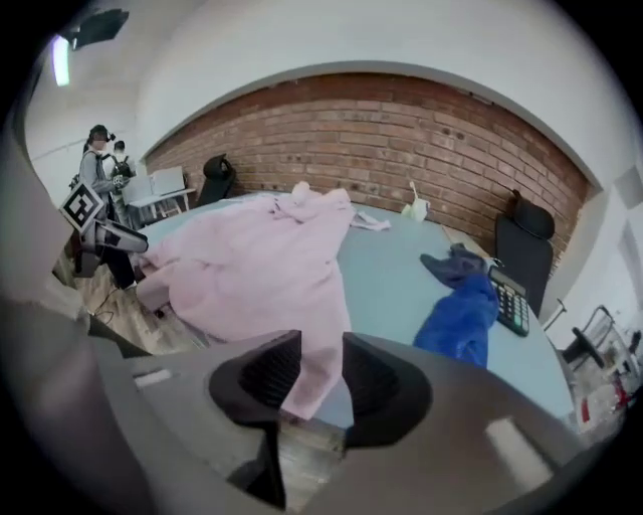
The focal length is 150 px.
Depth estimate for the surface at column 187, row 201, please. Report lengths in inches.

46.7

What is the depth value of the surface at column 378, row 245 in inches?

13.9

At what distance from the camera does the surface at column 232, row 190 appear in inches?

40.9

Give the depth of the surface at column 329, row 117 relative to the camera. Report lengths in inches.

23.7

